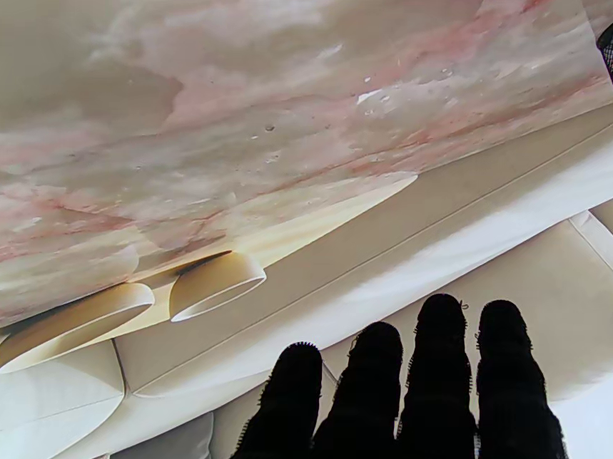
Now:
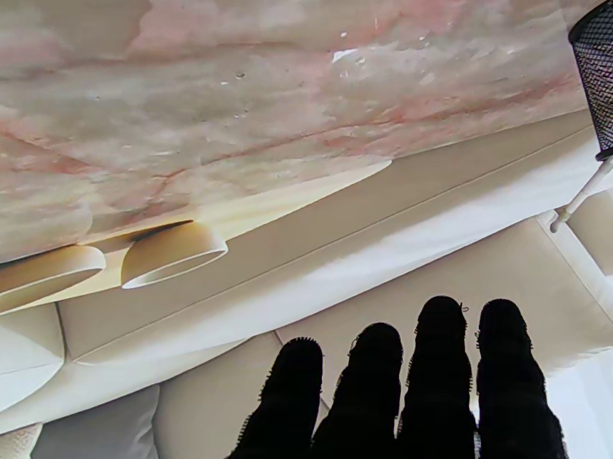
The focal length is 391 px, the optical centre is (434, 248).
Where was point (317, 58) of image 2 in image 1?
[342, 102]
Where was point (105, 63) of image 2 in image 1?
[142, 139]
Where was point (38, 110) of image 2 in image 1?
[85, 185]
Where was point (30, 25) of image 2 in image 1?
[71, 119]
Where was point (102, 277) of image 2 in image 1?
[152, 312]
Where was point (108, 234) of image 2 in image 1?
[154, 271]
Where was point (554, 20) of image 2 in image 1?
[580, 32]
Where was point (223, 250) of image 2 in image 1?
[262, 277]
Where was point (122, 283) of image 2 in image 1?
[171, 316]
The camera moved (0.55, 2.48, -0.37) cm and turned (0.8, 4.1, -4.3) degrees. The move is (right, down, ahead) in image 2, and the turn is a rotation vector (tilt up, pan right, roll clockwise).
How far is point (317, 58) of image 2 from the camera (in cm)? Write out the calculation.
Same point in image 1: (342, 102)
Lens distortion: small
Without the rotation = (342, 102) rotated by (-0.8, -4.1, 4.3) degrees = (324, 98)
Disparity in y = 98 - 58 = 40 px
Pixels from centre = 98 - 248 = -150 px
Depth = (focal length * move down - pixels from centre * move ahead) / disparity = (391 * 2.48 - (-150) * (-0.37)) / 40 = (969.68 - 55.5) / 40 = 914.18 / 40 = 22.9 cm
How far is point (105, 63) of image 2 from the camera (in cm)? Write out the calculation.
Same point in image 1: (142, 139)
Lens distortion: small
Without the rotation = (142, 139) rotated by (-0.8, -4.1, 4.3) degrees = (107, 115)
Disparity in y = 115 - 63 = 52 px
Pixels from centre = 115 - 248 = -133 px
Depth = (focal length * move down - pixels from centre * move ahead) / disparity = (391 * 2.48 - (-133) * (-0.37)) / 52 = (969.68 - 49.21) / 52 = 920.47 / 52 = 17.7 cm
